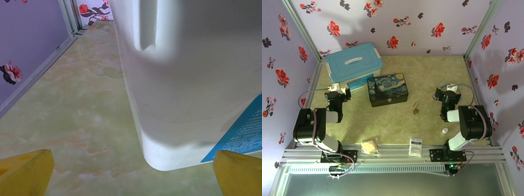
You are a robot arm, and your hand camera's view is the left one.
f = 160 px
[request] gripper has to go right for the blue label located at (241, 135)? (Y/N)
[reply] Y
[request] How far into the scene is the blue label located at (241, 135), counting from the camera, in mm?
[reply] approx. 109 millimeters
